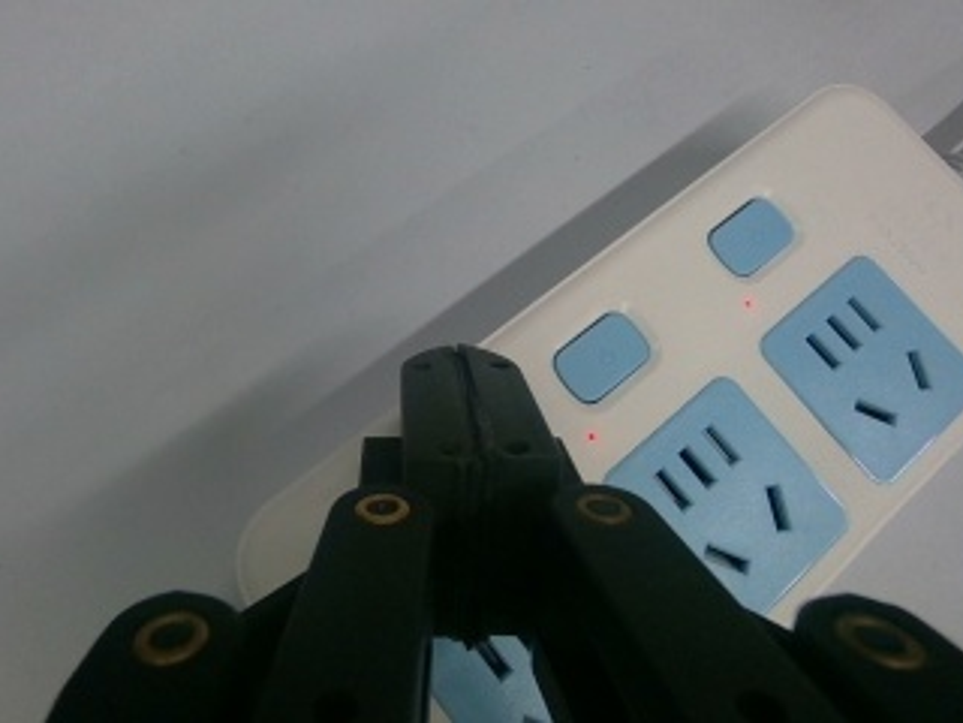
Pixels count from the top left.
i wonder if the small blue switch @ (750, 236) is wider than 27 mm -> nope
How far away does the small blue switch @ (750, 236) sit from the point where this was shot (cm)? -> 13 cm
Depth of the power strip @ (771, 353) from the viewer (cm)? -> 12 cm
